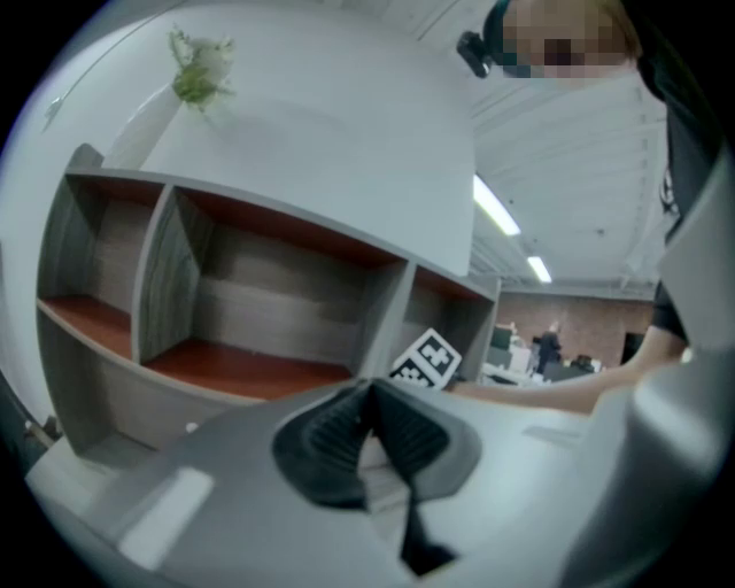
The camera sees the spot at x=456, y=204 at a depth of 47.2 centimetres.
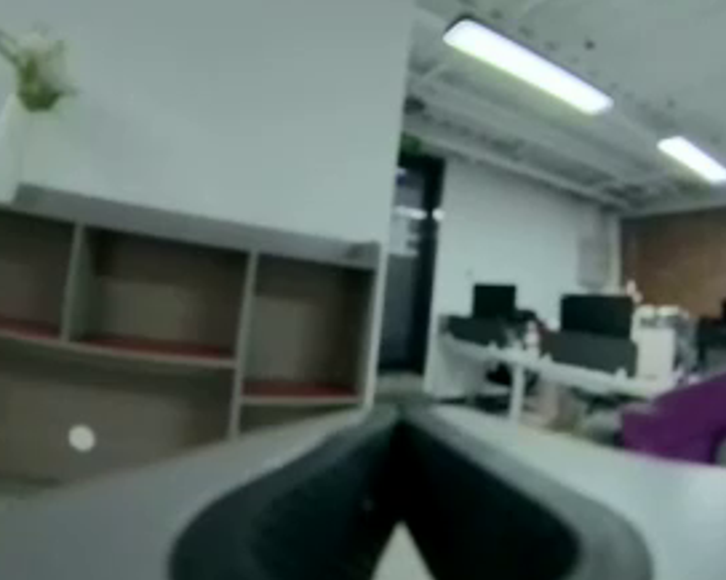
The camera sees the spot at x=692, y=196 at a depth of 379.8 centimetres.
